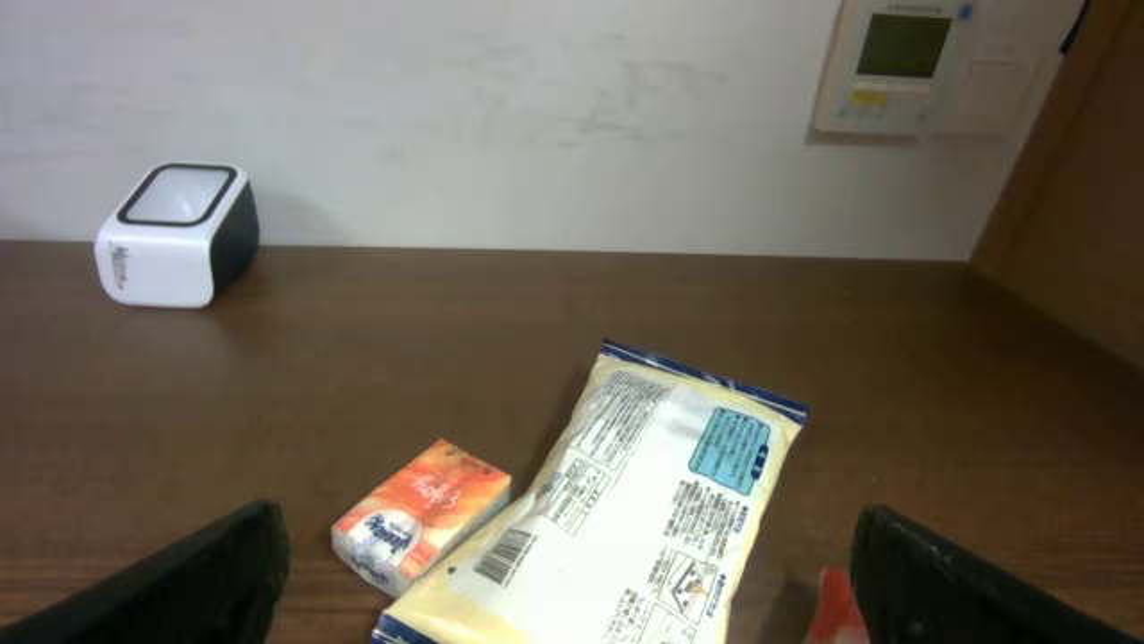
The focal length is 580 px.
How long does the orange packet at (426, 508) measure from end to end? 77mm
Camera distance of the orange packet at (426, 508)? 278mm
